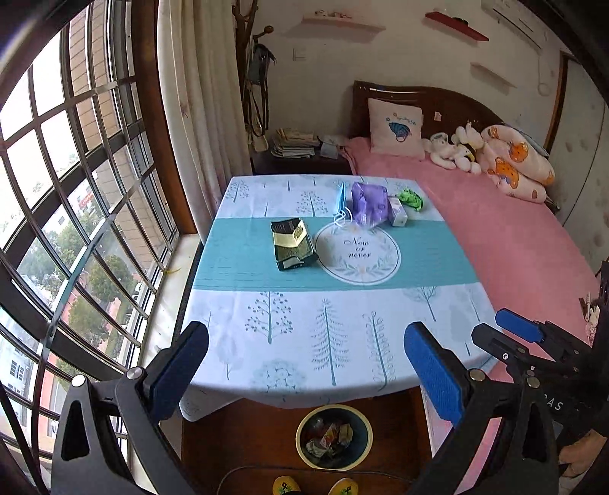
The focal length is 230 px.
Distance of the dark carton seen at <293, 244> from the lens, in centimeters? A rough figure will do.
50 centimeters.

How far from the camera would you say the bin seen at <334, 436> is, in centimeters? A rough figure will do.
69 centimeters.

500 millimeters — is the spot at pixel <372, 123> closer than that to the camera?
No.

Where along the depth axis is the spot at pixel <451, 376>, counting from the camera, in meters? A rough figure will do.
0.07 meters.

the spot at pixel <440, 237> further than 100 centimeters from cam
No.

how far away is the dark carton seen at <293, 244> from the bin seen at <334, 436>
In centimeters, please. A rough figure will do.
74 centimeters.

